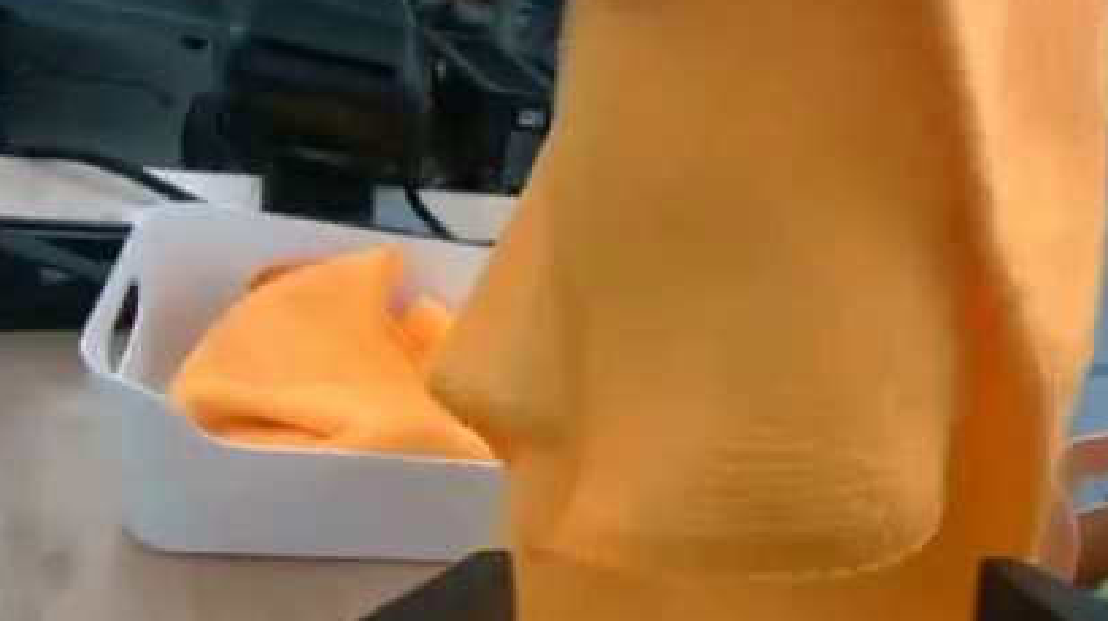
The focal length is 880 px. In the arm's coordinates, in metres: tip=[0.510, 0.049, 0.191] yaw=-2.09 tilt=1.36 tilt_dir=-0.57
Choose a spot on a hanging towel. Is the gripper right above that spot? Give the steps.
Hanging towel: pixel (774, 346)
Spot straight below the gripper: (751, 579)
Offset right in the image ≈ -0.001 m
Offset up in the image ≈ 0.019 m
Image right, in the arm's axes = (cos(yaw), sin(yaw)) = (cos(-2.09), sin(-2.09)) = (-0.496, -0.868)
Image up, in the arm's axes = (-sin(yaw), cos(yaw)) = (0.868, -0.496)
Move = offset right × image right + offset up × image up = -0.001 × (-0.496, -0.868) + 0.019 × (0.868, -0.496) = (0.017, -0.009) m
Target = tip + move = (0.510, 0.049) + (0.017, -0.009) = (0.527, 0.040) m
Distance to move = √(0.017² + (-0.009)²) = 0.019 m
Lined up (within 0.02 m)? 0.019 < 0.02, so yes
